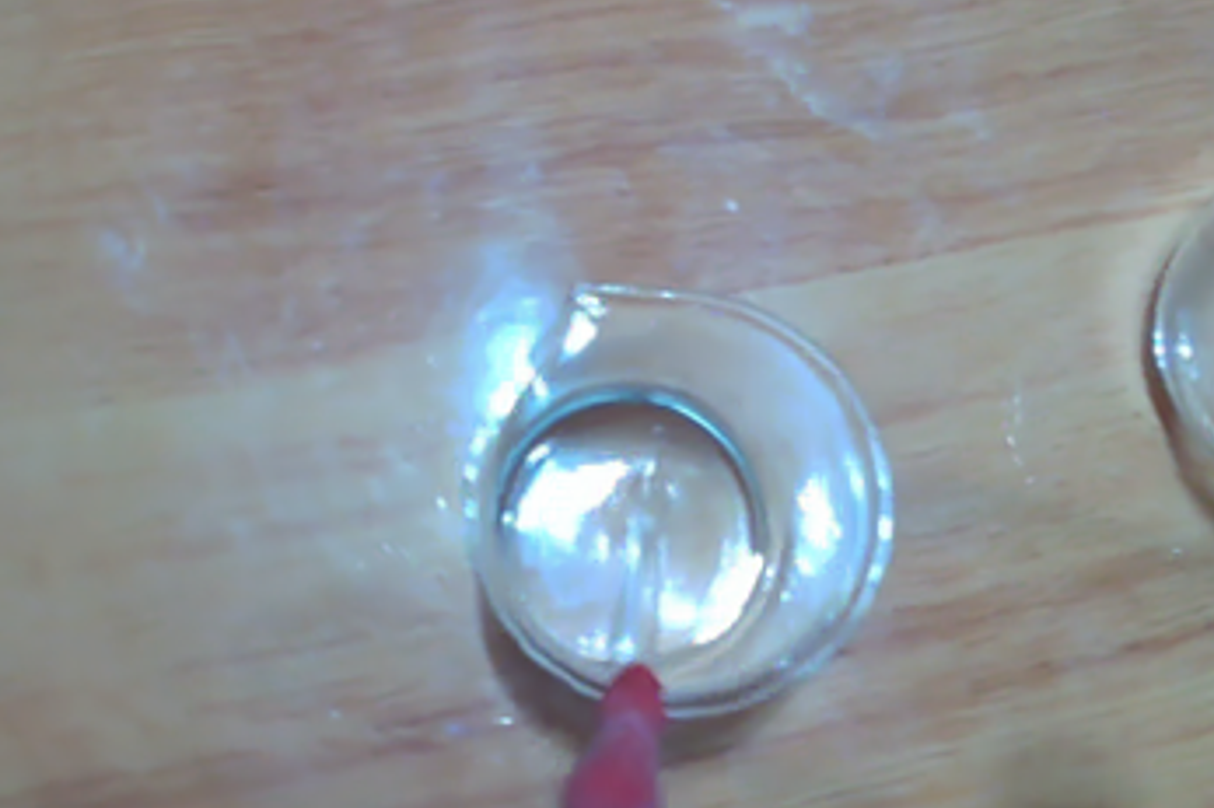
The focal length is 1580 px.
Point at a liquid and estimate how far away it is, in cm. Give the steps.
Position in the image: (638, 557)
Opposite edges: (571, 414), (684, 654)
Span in the image = sqrt((684 - 571)**2 + (654 - 414)**2) = 265 px
Actual span ~ 5.8 cm
Distance from the camera = focal length * actual span / span in the image = 1580 * 5.8 / 265 = 34.6 cm
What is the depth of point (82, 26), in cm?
37.0
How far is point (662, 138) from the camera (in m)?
0.36
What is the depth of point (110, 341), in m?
0.36
